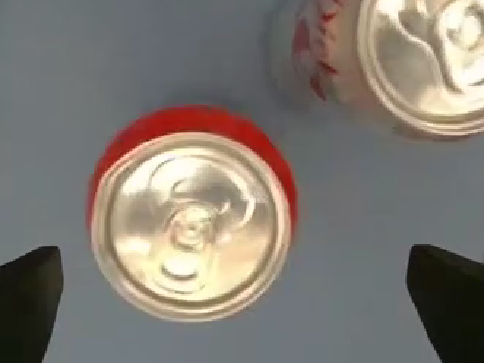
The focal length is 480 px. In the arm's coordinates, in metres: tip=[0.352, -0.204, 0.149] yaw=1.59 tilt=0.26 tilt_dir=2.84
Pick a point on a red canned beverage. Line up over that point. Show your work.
Red canned beverage: pixel (192, 207)
Going straight down, the gripper lands at: (217, 239)
Error right in the image ≈ -0.007 m
Error up in the image ≈ 0.009 m
Image right, in the arm's axes = (cos(yaw), sin(yaw)) = (cos(1.59), sin(1.59)) = (-0.019, 1.000)
Image up, in the arm's axes = (-sin(yaw), cos(yaw)) = (-1.000, -0.019)
Move = error right × image right + error up × image up = -0.007 × (-0.019, 1.000) + 0.009 × (-1.000, -0.019) = (-0.009, -0.007) m
Goal = tip + move = (0.352, -0.204) + (-0.009, -0.007) = (0.343, -0.211) m
Length of the move = √((-0.009)² + (-0.007)²) = 0.011 m
Already lined up (within 0.02 m)? 0.011 < 0.02, so yes
